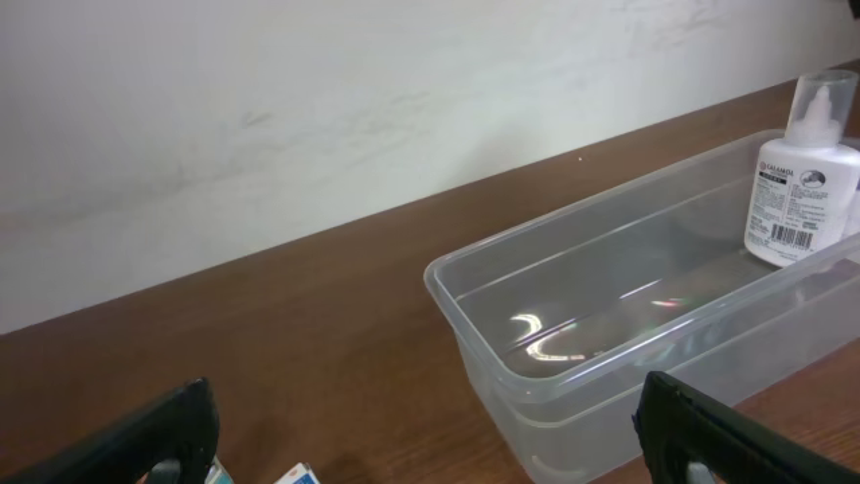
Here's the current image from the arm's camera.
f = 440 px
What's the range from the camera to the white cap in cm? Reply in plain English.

That's 29.2 cm.

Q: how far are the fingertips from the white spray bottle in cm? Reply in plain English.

approx 35.3 cm

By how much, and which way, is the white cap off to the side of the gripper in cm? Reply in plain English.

Probably 26.7 cm right.

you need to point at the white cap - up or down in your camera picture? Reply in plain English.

Shift up, then it points at the white cap.

